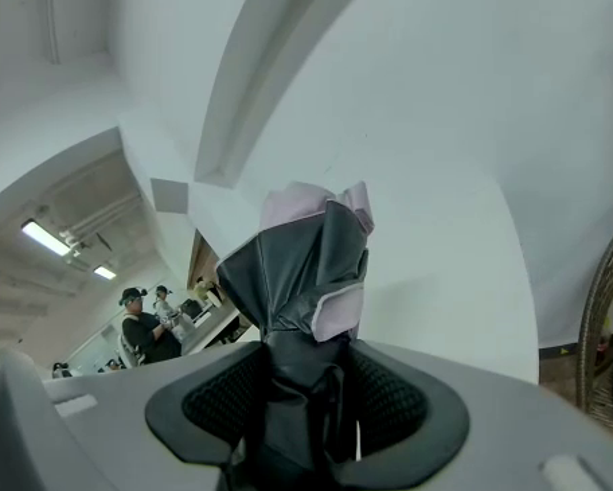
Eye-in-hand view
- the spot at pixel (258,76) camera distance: 56.2 centimetres.
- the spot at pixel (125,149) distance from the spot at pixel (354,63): 142.5 centimetres.
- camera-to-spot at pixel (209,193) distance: 99.4 centimetres.
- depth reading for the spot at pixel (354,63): 39.9 centimetres.
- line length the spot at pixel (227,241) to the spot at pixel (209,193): 28.0 centimetres.
